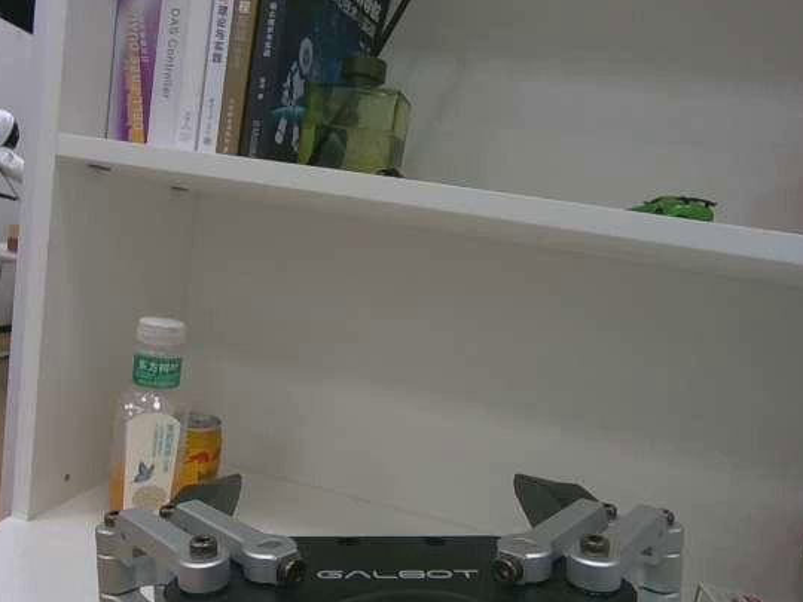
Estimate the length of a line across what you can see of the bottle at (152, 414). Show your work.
Actual size ≈ 5.7 cm
Edge pixels: (117, 411), (185, 417)
Size in the image = sqrt((185 - 117)^2 + (417 - 411)^2) = 68 px
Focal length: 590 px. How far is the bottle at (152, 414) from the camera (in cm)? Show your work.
Depth = focal length * actual size / size in the image = 590 * 5.7 / 68 = 49.5 cm
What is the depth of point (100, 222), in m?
0.547
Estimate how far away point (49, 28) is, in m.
0.461
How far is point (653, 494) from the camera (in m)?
0.619
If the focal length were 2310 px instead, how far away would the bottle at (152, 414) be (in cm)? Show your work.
Depth = focal length * actual size / size in the image = 2310 * 5.7 / 68 = 193.6 cm
